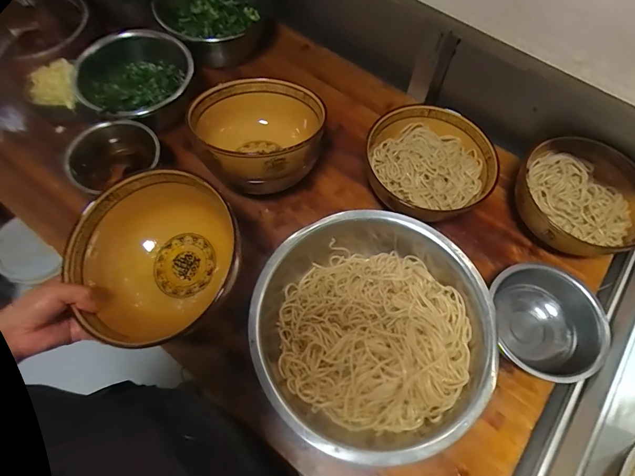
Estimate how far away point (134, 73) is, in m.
0.636
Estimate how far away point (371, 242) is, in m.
0.471
